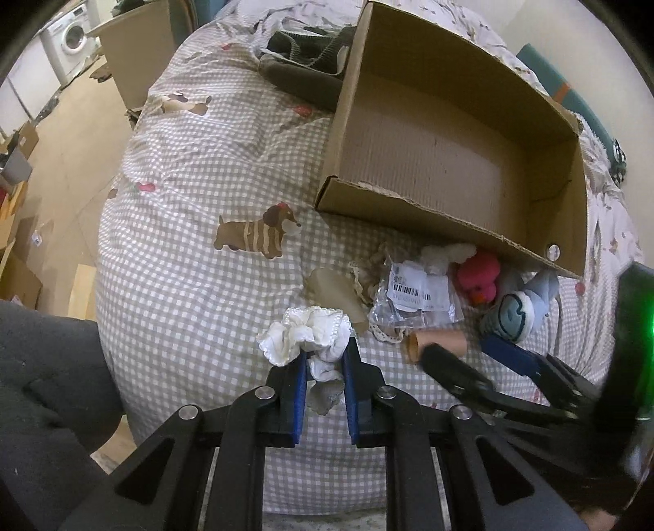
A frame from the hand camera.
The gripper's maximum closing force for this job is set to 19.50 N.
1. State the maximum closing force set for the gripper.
19.50 N
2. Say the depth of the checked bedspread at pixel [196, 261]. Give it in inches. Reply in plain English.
The depth at the checked bedspread at pixel [196, 261] is 6.9 in.
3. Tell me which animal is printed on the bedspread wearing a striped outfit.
a dachshund dog
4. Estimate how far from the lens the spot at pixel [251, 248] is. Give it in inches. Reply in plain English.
Looking through the camera, the spot at pixel [251, 248] is about 7.3 in away.
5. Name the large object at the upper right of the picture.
an open cardboard box
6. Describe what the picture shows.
A black two-fingered gripper holds a white ruffled cloth over a checked bedspread, with an open cardboard box, small toys and a clear plastic packet nearby.
